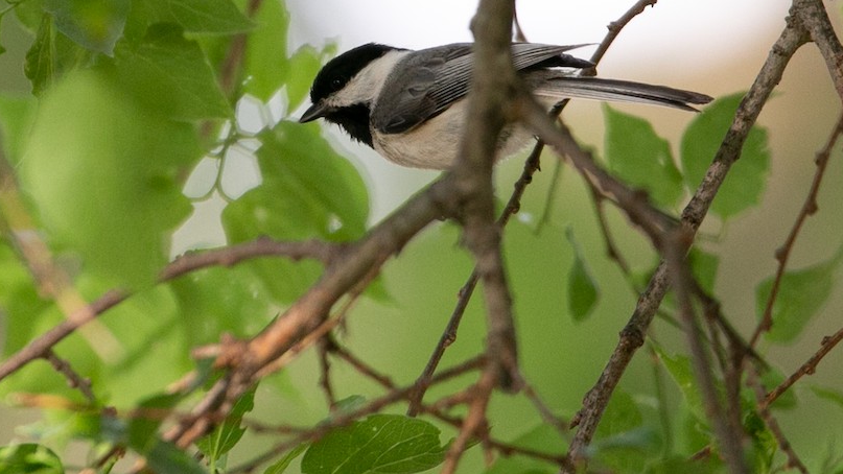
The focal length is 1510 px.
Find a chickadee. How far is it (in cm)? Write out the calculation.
Location: (438, 95)
Endpoints: (302, 117), (704, 95)
Size in the image = √((704 - 302)² + (117 - 95)²) = 403 px
True size ≈ 12.0 cm
Depth = focal length · true size / size in the image = 1510 · 12.0 / 403 = 45.0 cm
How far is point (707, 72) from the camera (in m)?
0.571
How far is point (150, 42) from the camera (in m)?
0.262
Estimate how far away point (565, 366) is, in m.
0.442
